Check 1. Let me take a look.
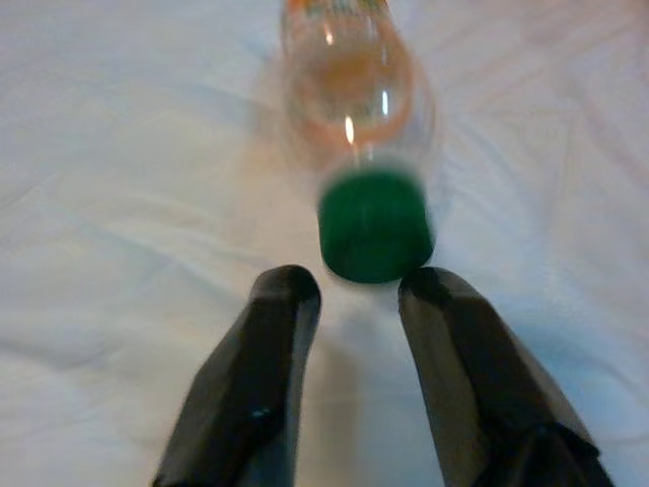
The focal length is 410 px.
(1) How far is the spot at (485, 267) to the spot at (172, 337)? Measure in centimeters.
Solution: Around 12.8 cm
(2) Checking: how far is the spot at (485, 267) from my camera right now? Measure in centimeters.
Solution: Around 15.7 cm
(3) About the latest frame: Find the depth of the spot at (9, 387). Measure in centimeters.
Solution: Around 17.2 cm
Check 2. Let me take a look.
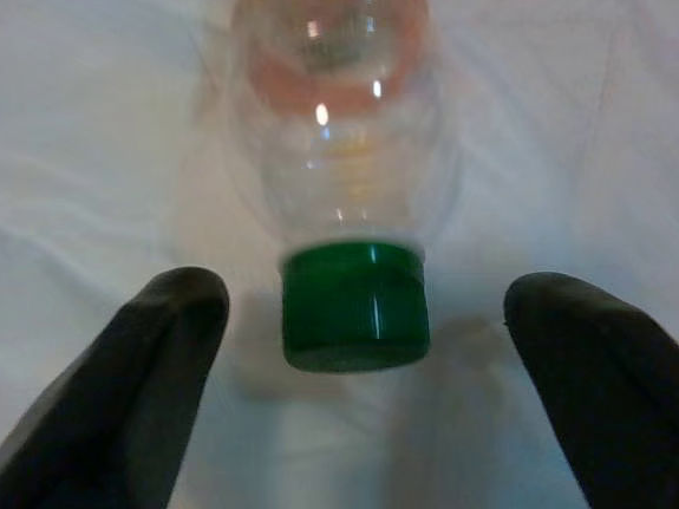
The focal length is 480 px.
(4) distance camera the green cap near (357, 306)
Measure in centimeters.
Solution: Around 9.5 cm
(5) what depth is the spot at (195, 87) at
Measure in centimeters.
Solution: Around 16.6 cm
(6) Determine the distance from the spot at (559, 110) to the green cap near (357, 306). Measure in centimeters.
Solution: Around 9.7 cm
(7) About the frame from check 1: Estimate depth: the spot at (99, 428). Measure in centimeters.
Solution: Around 15.7 cm
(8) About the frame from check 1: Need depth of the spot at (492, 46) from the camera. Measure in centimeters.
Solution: Around 20.6 cm
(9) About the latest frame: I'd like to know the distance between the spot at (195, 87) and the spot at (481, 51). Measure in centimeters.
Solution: Around 9.8 cm
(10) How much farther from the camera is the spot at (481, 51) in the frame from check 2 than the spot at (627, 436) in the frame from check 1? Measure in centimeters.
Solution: 2.8 cm
